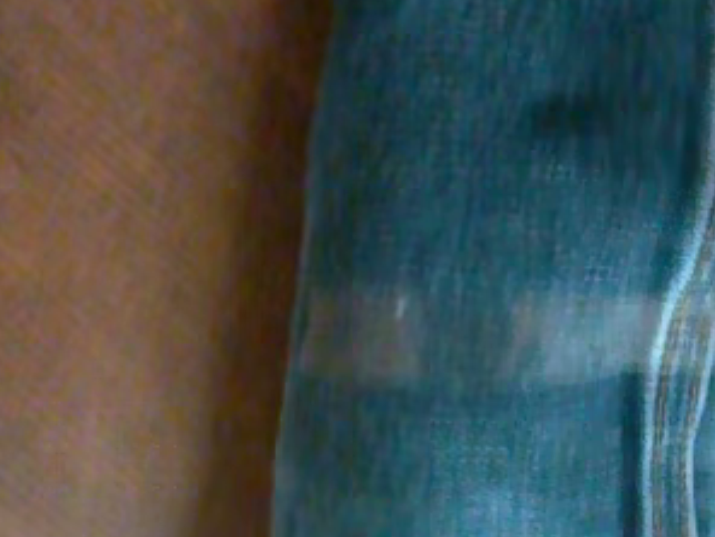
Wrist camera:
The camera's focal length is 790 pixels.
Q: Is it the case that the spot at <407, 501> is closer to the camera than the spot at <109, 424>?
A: yep
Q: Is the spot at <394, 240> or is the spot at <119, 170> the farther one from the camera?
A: spot at <119, 170>
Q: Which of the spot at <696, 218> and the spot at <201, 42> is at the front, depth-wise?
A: spot at <696, 218>
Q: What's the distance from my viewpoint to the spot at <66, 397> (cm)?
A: 14.7
